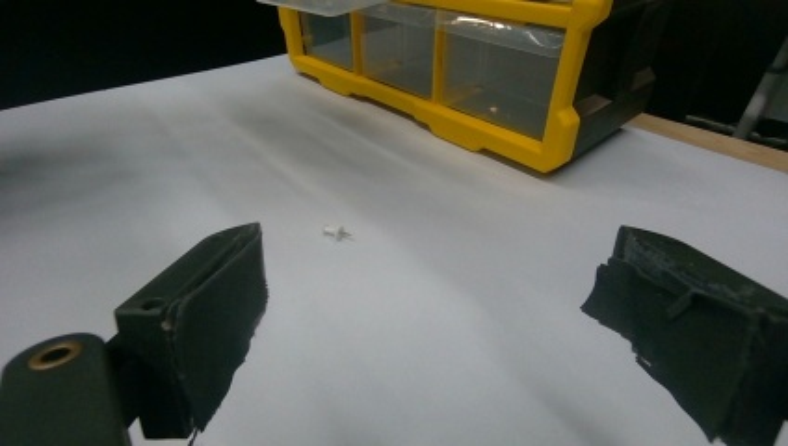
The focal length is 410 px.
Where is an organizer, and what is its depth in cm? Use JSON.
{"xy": [521, 77], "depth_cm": 30.1}
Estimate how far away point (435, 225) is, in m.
0.27
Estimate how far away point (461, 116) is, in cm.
35.5
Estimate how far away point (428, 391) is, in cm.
17.8
